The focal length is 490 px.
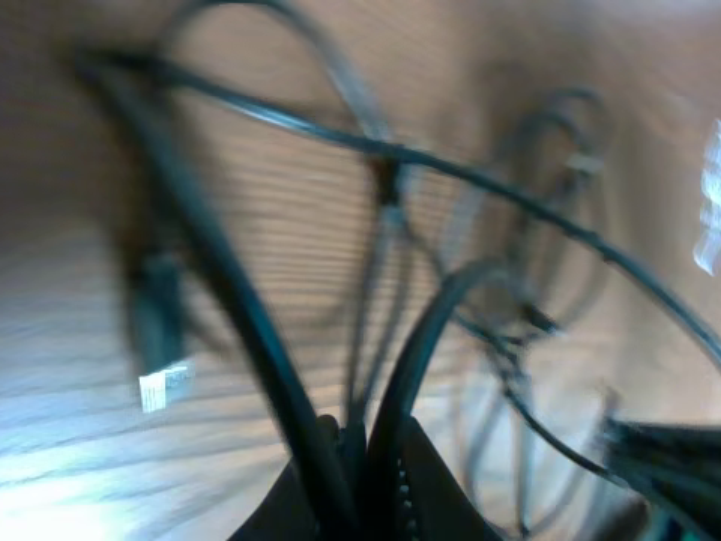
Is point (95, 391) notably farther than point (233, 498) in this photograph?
No

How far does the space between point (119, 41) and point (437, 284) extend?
154mm

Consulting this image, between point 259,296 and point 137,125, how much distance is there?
6.1 centimetres

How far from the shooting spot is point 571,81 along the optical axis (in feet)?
0.94

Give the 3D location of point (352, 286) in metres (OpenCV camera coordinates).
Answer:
(-0.003, 0.006, 0.186)

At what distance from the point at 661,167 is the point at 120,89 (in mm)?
453

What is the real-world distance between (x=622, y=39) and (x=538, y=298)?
19.2 centimetres

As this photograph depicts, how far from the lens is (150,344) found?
13.5cm

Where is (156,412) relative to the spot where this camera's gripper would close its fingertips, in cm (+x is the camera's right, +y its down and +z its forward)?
(-5.8, 0.7, 4.5)

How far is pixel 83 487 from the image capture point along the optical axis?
12.8 centimetres

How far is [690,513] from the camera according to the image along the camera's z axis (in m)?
0.18

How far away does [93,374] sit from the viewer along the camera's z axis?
0.414 feet

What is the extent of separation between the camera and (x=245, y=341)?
0.514ft

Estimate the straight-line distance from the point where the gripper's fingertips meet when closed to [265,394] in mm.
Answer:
77

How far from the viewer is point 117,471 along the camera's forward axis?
5.29 inches

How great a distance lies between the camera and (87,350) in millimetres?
124

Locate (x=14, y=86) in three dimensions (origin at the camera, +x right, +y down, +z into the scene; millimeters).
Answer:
(-75, -40, 106)

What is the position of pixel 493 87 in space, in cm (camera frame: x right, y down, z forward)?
(6.3, -8.7, 23.1)

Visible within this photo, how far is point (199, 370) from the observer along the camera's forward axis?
0.481 ft

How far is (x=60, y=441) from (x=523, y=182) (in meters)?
0.23

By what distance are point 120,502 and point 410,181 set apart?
0.15 m

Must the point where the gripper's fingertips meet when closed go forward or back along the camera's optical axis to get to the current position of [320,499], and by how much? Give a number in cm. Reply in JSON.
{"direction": "back", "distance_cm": 2.9}

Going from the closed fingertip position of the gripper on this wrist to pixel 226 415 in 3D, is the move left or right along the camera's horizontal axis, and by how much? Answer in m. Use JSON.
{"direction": "left", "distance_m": 0.043}

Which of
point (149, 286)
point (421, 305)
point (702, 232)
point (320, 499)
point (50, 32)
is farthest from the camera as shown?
point (702, 232)

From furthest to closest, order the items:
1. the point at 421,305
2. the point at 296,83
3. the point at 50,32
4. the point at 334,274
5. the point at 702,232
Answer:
the point at 702,232 → the point at 421,305 → the point at 334,274 → the point at 296,83 → the point at 50,32

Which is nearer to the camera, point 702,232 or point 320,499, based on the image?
point 320,499
